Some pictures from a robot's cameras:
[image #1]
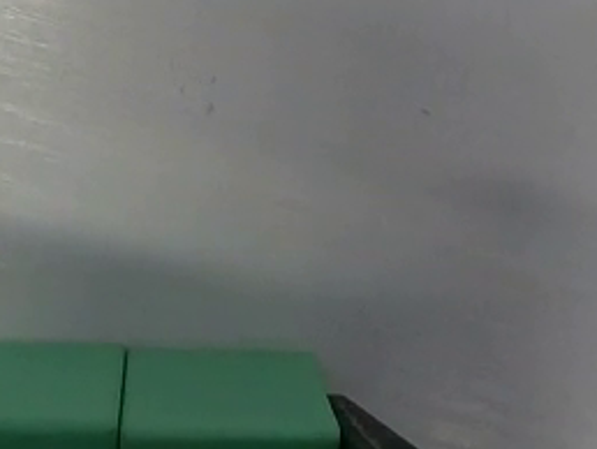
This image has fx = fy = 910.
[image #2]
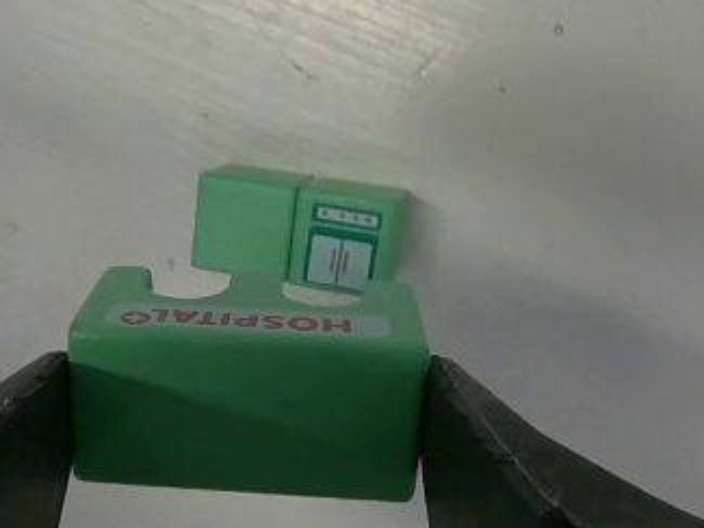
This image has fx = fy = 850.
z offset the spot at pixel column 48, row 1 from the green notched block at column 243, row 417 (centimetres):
13.1
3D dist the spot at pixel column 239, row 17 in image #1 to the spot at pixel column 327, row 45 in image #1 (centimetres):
1.3
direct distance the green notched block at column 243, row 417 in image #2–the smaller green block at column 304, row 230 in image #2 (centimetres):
11.3
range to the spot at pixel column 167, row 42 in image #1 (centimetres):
13.4
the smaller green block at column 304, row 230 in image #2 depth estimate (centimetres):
24.7
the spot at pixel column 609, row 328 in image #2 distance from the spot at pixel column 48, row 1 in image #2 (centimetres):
20.8
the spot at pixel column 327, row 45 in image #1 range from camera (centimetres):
13.7
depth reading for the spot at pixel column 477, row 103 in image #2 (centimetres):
26.2
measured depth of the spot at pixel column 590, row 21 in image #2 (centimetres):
25.4
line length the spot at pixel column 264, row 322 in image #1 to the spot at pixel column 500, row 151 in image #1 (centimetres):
4.4
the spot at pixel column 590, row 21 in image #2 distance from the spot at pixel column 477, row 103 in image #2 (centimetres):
3.9
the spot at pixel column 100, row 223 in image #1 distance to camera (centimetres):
13.9
